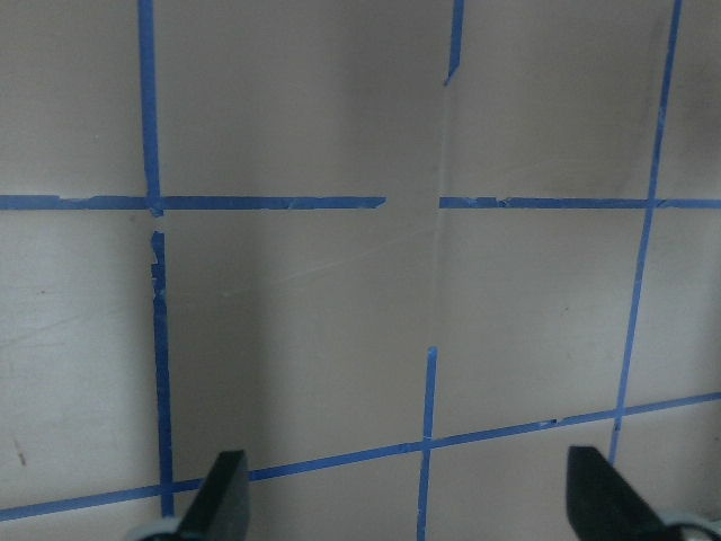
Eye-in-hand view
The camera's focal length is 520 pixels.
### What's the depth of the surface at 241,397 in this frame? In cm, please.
The surface at 241,397 sits about 44.8 centimeters away.

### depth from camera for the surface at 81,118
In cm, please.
36.7 centimeters.

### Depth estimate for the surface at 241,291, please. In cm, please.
I'd estimate 43.0 centimeters.

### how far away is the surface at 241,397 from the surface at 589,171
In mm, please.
Just about 396 millimeters.

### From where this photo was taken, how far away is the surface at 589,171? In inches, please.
I'd say 20.5 inches.

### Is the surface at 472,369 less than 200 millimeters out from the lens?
no

